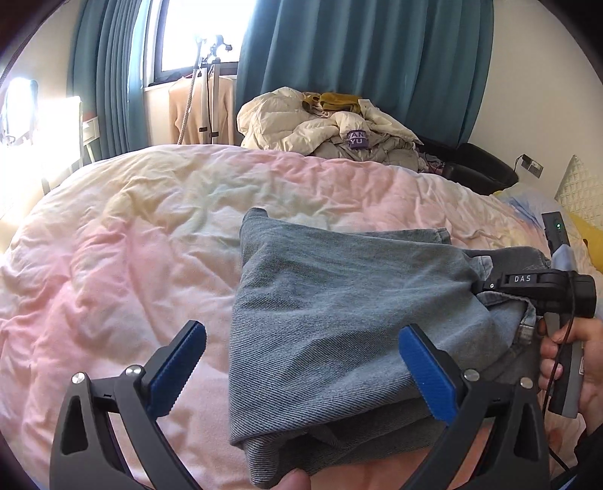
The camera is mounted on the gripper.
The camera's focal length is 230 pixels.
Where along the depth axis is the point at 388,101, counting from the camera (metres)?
Maybe 1.170 m.
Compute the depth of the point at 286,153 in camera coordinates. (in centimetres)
It's roughly 45.6 cm from the lens.
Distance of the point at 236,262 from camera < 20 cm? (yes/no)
No
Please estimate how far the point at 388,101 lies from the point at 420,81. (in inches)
roughly 12.0 in
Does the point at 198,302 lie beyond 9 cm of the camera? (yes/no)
Yes
